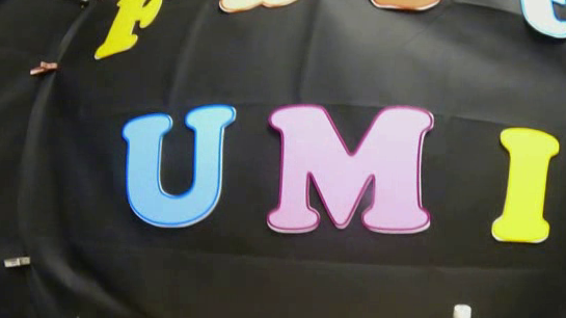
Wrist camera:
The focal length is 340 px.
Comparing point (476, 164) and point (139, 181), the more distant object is point (139, 181).
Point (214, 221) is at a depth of seven hundred seventy-seven millimetres.
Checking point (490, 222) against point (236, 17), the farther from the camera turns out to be point (236, 17).
